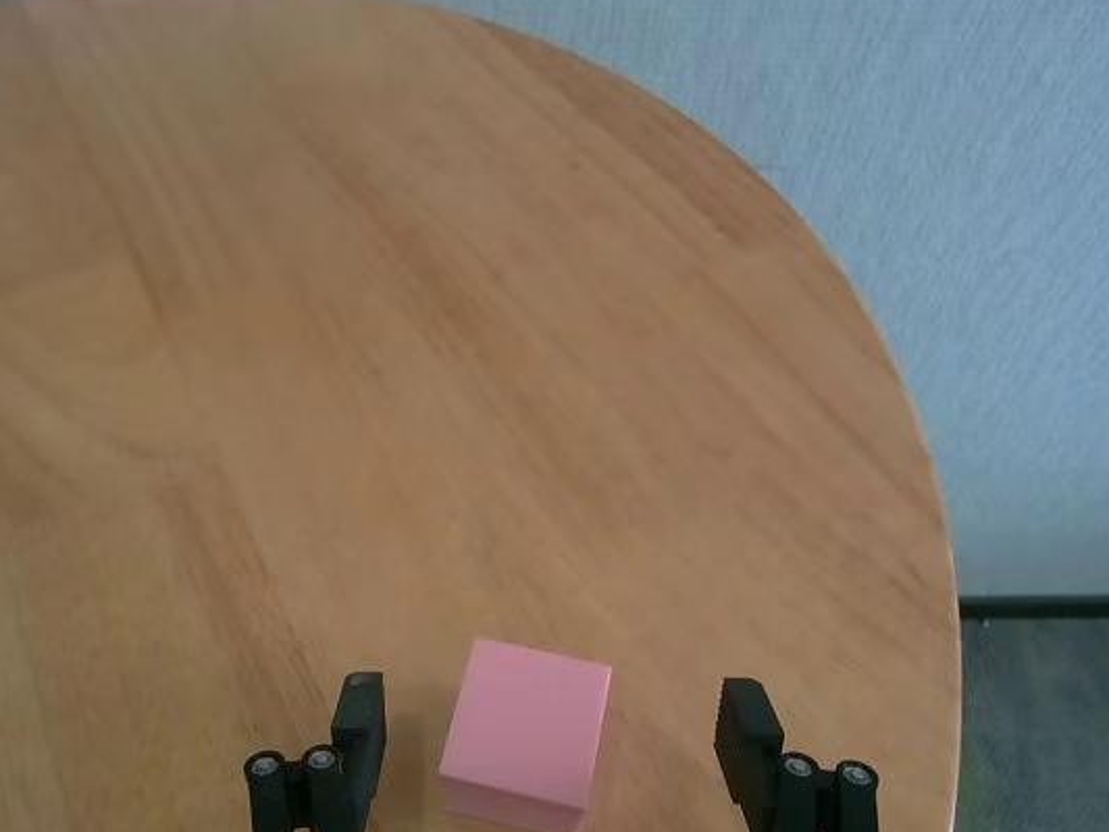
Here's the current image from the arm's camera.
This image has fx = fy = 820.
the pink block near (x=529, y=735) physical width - 0.030m
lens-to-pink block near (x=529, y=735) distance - 0.165m
